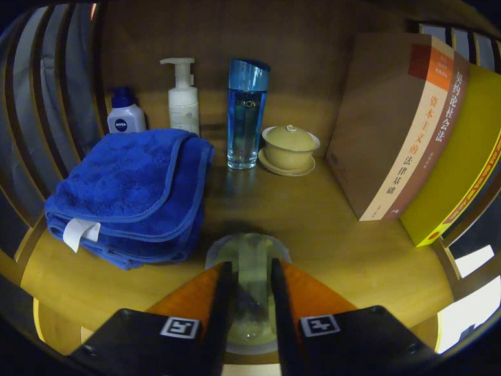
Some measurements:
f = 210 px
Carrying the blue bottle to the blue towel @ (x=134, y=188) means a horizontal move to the left in the frame.
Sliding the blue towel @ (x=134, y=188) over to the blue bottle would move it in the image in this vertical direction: up.
